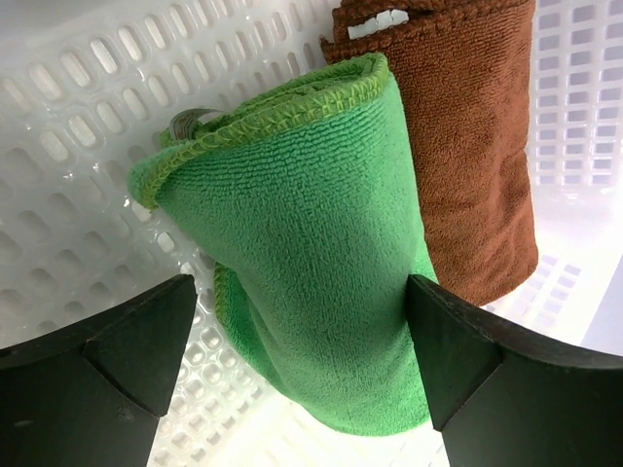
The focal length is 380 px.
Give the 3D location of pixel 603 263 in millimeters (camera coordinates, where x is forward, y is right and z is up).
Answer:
(231, 177, -15)

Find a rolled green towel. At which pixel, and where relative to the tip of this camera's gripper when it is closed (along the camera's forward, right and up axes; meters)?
[302,243], offset (-0.046, 0.003, 0.015)

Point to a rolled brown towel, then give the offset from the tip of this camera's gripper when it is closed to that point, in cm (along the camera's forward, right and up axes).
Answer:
(467,146), offset (-0.1, 6.6, 5.2)

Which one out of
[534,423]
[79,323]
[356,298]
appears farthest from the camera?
[356,298]

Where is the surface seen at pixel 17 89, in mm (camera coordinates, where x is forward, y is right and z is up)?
(107, -84, 43)

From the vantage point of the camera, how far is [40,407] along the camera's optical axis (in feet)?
0.215

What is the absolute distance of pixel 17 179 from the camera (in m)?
0.112

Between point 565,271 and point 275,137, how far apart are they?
0.722ft

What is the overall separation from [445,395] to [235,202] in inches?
3.09

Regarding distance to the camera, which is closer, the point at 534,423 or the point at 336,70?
the point at 534,423

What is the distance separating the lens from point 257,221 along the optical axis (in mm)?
101

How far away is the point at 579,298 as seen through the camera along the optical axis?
22.2cm

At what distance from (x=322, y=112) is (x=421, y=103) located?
66mm

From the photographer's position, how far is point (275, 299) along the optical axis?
0.375ft

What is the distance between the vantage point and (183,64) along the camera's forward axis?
0.445ft

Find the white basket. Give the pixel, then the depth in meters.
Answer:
(88, 117), 0.120 meters

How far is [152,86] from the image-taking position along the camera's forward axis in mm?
130

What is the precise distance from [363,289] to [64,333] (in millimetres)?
78

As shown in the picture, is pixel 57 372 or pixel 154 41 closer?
pixel 57 372

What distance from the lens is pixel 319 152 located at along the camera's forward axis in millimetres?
94
